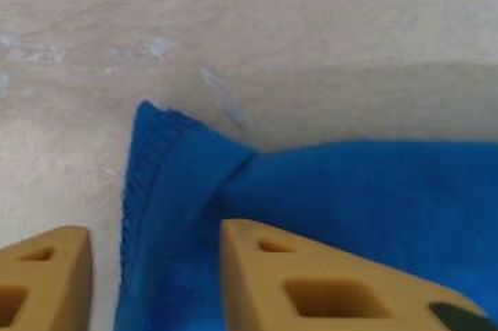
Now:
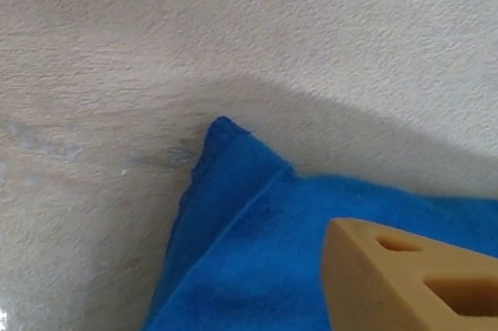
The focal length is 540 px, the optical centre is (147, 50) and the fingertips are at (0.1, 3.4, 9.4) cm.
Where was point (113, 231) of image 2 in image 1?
[111, 135]
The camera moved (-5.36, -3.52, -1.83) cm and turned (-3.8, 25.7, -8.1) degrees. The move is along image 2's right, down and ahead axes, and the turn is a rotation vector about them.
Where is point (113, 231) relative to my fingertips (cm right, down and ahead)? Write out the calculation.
Same point in image 1: (111, 135)
Lens distortion: small
Without the rotation = (111, 135) rotated by (3.8, -25.7, 8.1) degrees = (-168, 82)
Parallax in x = -168 - 113 = -281 px
Pixels from centre = -168 - 147 = -315 px
Depth = (focal length × move right - pixels from centre × move ahead) / parallax = (540 × (-5.36) - (-315) × (-1.83)) / (-281) = (-2894.4 - 576.45) / (-281) = -3470.85 / (-281) = 12.4 cm
Right of the camera = (x - centre x) × depth / focal length = (113 - 147) × 12.4 / 540 = -0.8 cm
Down from the camera = (y - centre y) × depth / focal length = (231 - 50) × 12.4 / 540 = 4.2 cm
Offset = (right, down, depth) - fingertips = (-0.8, 4.2, 12.4) - (0.1, 3.4, 9.4) = (-0.9, 0.8, 3.0) cm
Would the fingertips close on that exact spot? no
